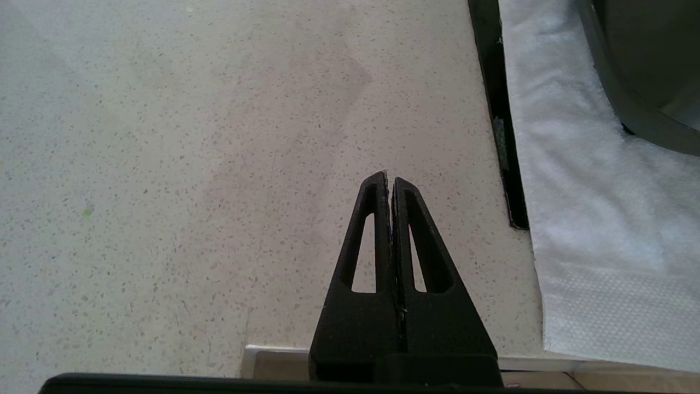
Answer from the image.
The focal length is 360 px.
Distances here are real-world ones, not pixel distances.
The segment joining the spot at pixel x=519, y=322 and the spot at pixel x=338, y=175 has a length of 19 cm.
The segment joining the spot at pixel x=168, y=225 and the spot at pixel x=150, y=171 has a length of 7 cm.
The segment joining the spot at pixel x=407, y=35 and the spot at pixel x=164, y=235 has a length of 34 cm.
